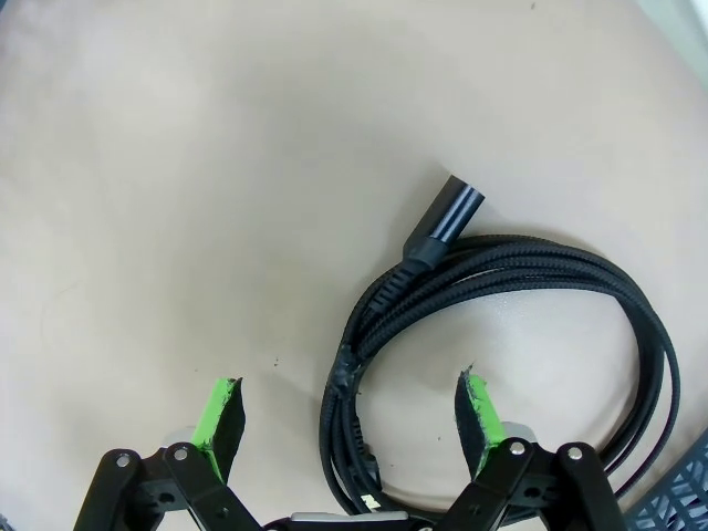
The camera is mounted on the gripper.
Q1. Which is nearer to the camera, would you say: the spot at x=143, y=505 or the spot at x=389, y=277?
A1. The spot at x=143, y=505.

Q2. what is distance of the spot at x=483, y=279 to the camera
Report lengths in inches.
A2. 5.4 in.

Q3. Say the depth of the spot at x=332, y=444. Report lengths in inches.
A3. 6.4 in.

